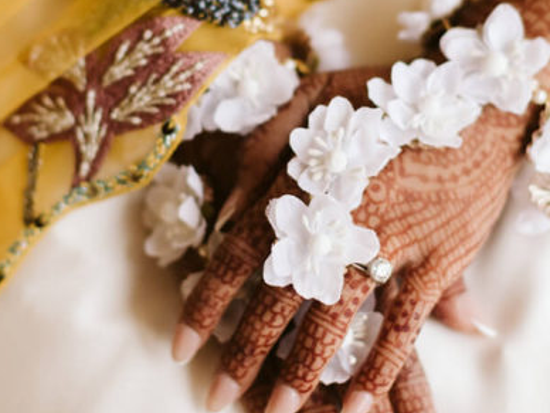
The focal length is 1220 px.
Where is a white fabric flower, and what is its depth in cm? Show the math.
Location: (315, 247)
Edges: (272, 230), (372, 259)
Span in the image = √((372 - 272)² + (259 - 230)²) = 104 px
True span ≈ 4.1 cm
Depth = focal length × true span / span in the image = 1220 × 4.1 / 104 = 48.1 cm
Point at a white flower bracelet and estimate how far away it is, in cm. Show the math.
Location: (382, 138)
Edges: (262, 274), (518, 16)
Span in the image = √((518 - 262)² + (274 - 16)²) = 363 px
True span ≈ 15.2 cm
Depth = focal length × true span / span in the image = 1220 × 15.2 / 363 = 51.1 cm
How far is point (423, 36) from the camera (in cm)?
58.4
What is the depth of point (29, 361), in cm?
50.1
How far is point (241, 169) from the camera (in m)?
0.55
